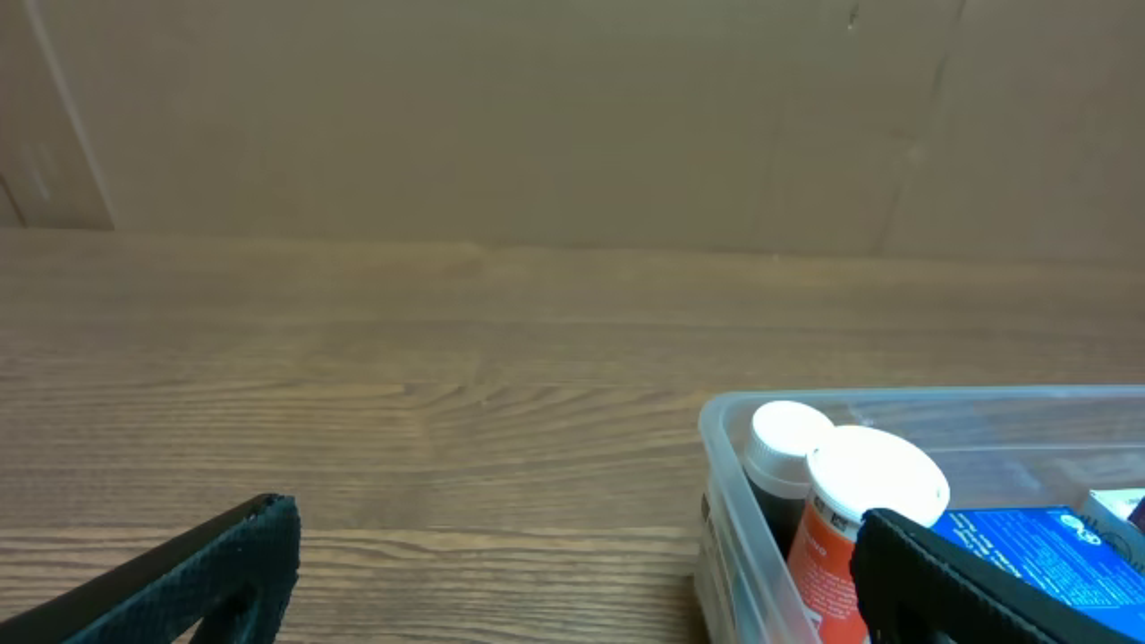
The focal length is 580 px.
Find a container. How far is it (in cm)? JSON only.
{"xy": [1031, 446], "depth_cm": 27.5}
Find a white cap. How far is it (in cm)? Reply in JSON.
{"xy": [789, 423], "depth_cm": 20.4}
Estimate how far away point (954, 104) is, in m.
0.56
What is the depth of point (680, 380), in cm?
42.1
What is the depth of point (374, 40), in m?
0.52
